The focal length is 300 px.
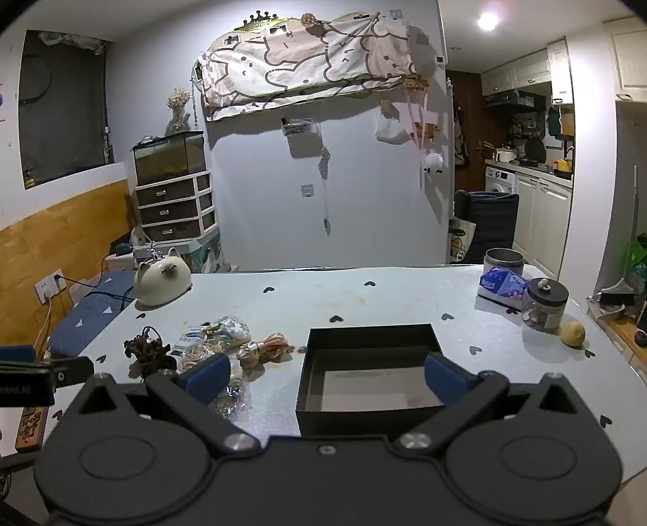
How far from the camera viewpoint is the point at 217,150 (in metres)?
1.27

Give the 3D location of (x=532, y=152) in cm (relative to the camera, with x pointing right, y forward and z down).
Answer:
(205.2, 233.6, -130.4)

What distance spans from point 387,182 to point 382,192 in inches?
2.07

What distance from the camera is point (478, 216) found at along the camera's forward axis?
1.36m

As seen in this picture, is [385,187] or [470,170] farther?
[470,170]

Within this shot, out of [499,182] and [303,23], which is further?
[499,182]

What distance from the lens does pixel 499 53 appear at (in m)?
1.78

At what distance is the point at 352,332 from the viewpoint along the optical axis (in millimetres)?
473

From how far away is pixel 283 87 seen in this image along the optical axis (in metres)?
1.09

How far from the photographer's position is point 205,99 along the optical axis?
109.6cm

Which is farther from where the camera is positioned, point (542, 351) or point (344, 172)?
point (344, 172)

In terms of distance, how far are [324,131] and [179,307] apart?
0.96 m

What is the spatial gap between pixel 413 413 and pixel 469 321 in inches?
12.84

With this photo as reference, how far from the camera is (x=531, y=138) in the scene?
7.723 feet

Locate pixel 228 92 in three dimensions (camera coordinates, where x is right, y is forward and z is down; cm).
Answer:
(-45.7, 110.5, -84.6)

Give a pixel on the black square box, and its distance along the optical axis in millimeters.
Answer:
[365,416], 321 millimeters

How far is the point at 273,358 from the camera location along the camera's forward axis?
52.0 centimetres

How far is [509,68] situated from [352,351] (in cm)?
307.4
